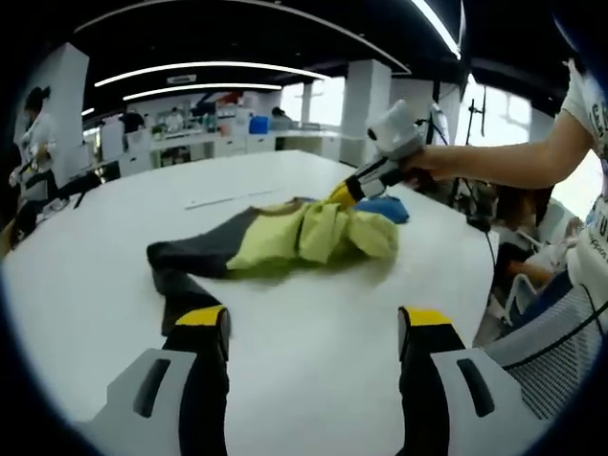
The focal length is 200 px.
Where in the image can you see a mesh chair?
[552,343]

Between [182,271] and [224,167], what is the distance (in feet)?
2.103

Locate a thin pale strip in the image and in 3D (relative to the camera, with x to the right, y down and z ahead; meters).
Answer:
(222, 200), at (-0.209, -0.069, 0.490)

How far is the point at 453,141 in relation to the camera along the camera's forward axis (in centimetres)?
329.4

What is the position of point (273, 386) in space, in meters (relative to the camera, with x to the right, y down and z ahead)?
(-0.030, 0.147, 0.145)

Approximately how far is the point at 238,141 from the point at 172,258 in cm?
225.9

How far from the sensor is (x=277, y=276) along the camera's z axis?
280mm

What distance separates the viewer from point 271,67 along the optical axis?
13.186 feet

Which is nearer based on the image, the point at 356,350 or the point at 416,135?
the point at 356,350

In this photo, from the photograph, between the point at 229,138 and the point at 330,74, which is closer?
the point at 229,138

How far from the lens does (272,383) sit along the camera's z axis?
0.148 m

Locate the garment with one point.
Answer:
(304,233)

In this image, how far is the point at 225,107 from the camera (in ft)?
15.440

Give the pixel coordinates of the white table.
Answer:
(284,381)

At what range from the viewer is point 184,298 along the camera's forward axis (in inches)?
7.78

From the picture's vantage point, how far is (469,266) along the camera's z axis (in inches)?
11.89

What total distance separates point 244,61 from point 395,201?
532.3 centimetres

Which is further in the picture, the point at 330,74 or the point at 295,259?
the point at 330,74

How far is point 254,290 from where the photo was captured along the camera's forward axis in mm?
252

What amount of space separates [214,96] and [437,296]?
22.120 ft

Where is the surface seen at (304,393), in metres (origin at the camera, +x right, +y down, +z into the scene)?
(-0.002, 0.152, 0.141)
